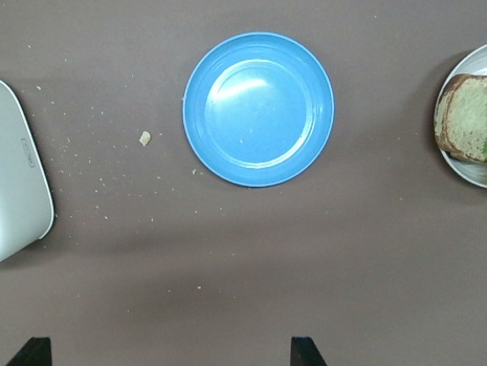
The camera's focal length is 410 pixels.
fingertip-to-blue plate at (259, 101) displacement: 0.091 m to the right, 0.150 m up, 0.391 m forward
